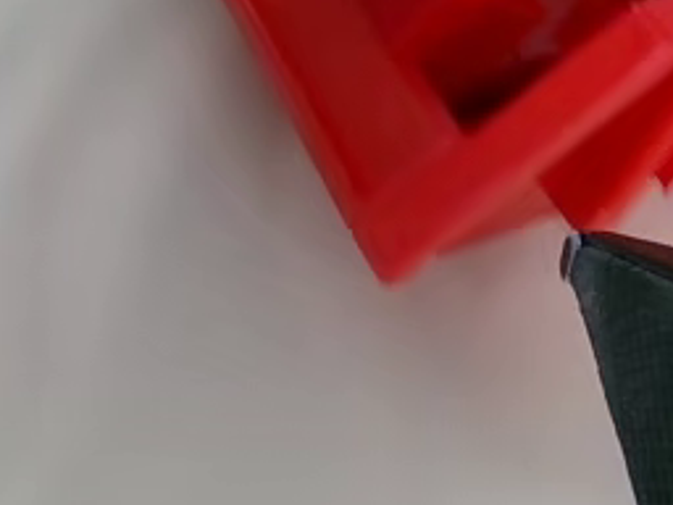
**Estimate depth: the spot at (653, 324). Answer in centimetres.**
Close to 9.4 centimetres.

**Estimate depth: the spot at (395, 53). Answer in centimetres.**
Close to 20.1 centimetres.

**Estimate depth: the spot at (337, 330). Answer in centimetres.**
Close to 22.1 centimetres.

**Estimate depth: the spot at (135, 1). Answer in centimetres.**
Close to 25.5 centimetres.

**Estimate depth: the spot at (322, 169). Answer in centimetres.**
Close to 20.5 centimetres.

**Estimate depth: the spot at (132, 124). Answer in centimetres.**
Close to 23.6 centimetres.

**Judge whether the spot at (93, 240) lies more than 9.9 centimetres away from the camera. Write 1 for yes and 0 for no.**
1

